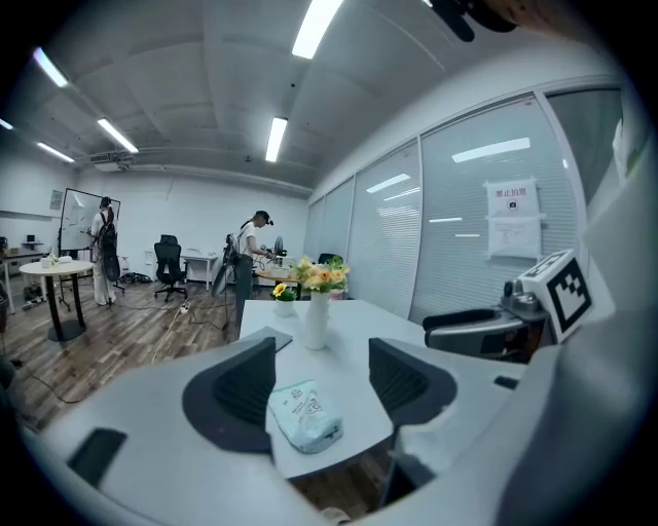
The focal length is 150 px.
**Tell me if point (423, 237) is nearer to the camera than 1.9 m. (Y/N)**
Y.

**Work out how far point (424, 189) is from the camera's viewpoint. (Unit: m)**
~1.118 m.

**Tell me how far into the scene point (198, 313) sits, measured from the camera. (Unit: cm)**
~184.9 cm.

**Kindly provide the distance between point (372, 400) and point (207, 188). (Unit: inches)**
~174.3 in.

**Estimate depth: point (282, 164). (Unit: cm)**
~313.6 cm.

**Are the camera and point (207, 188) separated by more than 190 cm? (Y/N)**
Y.

